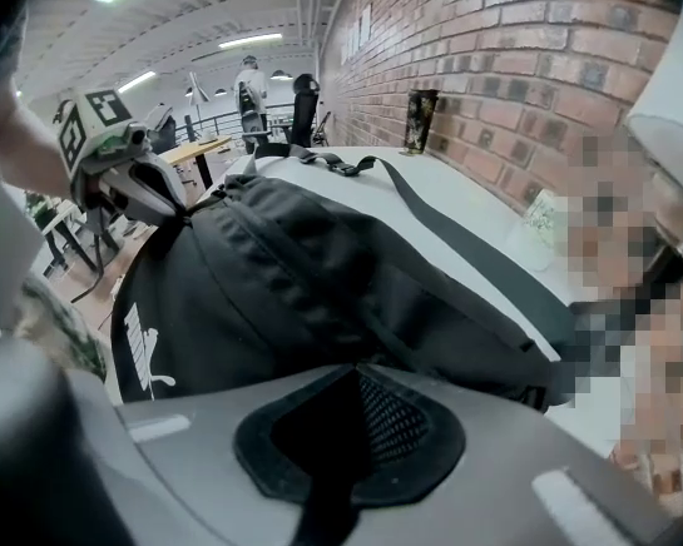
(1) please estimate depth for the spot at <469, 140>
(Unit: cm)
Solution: 35.1cm
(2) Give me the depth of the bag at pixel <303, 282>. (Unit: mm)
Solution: 109mm
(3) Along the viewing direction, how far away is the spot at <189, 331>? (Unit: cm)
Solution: 9.1cm
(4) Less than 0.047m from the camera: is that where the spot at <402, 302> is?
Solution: No
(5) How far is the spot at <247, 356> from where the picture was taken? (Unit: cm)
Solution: 8.9cm
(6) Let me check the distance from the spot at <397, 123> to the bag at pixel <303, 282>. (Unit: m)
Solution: 0.931m
